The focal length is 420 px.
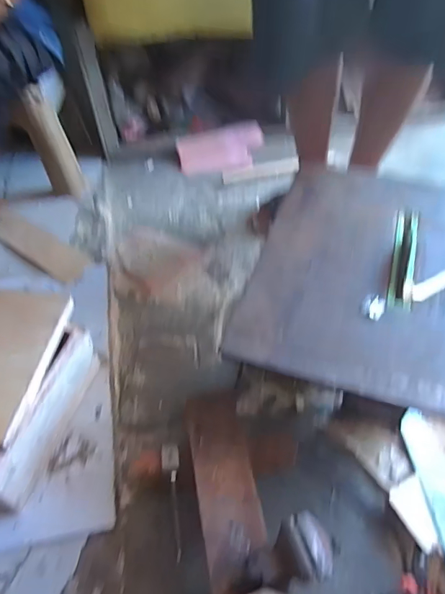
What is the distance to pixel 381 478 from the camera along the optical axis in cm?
65.7

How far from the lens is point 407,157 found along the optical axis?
1240 millimetres

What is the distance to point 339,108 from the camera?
1.356 meters

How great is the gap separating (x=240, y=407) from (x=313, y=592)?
0.963ft

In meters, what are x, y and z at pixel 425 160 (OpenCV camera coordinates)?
(0.591, -0.395, 1.242)

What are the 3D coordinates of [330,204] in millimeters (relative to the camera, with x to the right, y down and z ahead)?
(189, -163, 745)

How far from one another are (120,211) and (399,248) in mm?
747

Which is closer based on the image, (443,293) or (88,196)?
(443,293)

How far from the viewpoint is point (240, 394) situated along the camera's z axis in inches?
30.54

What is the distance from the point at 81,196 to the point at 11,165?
283 millimetres

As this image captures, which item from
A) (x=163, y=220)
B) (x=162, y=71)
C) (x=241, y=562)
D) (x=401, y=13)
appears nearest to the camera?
(x=241, y=562)

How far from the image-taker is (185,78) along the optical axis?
4.165 feet

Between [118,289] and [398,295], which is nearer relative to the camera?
[398,295]

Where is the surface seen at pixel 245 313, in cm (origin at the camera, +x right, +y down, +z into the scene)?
(3.3, 2.4, 59.2)

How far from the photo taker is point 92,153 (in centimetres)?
129.4

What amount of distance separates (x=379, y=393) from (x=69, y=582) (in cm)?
50.3

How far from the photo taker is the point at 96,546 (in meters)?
0.616

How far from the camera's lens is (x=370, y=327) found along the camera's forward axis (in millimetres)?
574

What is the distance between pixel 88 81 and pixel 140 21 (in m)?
0.209

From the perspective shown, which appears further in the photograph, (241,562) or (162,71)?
(162,71)

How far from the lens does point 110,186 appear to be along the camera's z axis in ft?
4.013

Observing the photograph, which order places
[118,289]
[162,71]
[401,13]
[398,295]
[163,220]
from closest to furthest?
1. [398,295]
2. [401,13]
3. [118,289]
4. [163,220]
5. [162,71]

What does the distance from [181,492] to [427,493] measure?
36.7 centimetres
